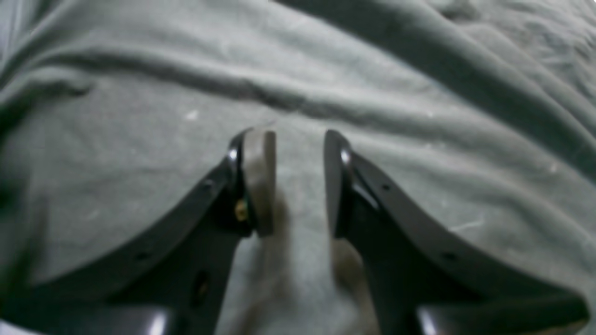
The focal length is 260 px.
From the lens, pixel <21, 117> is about 161 mm away.
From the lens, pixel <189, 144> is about 161 mm away.
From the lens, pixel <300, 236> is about 147 mm away.
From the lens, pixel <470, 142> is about 162 mm away.
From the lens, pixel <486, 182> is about 155 mm away.
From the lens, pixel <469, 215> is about 151 mm away.
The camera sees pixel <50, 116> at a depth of 163 mm.
